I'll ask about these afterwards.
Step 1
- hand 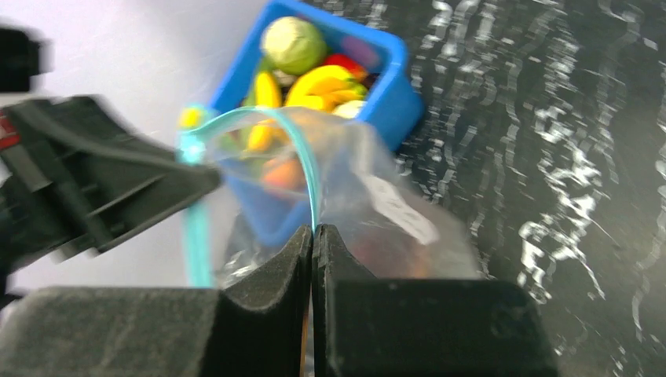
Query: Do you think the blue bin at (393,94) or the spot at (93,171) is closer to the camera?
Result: The spot at (93,171).
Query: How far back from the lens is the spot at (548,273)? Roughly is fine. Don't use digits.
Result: Thirty-four centimetres.
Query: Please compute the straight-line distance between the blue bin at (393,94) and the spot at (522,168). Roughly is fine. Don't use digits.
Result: Seventeen centimetres.
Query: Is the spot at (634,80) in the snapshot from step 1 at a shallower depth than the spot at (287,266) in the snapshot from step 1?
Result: No.
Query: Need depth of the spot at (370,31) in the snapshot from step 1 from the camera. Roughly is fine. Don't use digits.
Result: Forty-two centimetres.
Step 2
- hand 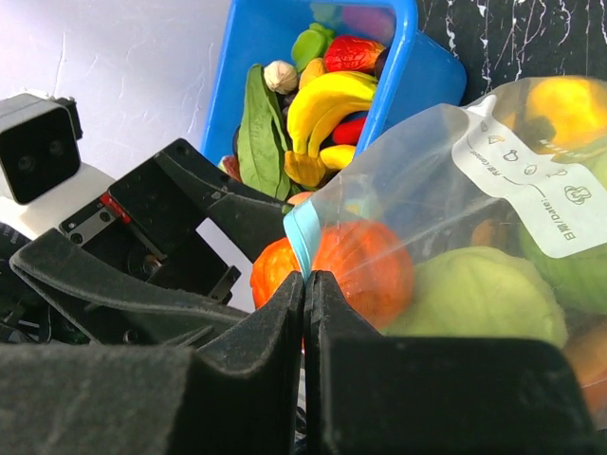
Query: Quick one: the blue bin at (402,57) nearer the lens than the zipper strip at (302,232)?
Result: No.
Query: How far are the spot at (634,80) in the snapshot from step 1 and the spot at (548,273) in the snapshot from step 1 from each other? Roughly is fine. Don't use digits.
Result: Twenty-one centimetres.
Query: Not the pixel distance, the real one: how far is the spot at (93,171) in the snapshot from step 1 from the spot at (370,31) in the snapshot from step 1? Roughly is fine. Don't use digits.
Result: Thirty-four centimetres.
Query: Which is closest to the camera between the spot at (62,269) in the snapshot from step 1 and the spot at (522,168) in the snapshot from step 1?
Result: The spot at (522,168) in the snapshot from step 1.
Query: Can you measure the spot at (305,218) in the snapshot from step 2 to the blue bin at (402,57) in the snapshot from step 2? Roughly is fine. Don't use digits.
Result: Twenty centimetres.
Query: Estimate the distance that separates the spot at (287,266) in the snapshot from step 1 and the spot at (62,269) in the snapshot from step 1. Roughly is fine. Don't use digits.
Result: Sixty-six centimetres.
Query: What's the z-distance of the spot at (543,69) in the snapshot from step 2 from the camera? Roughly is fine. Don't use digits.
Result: Thirty-four centimetres.
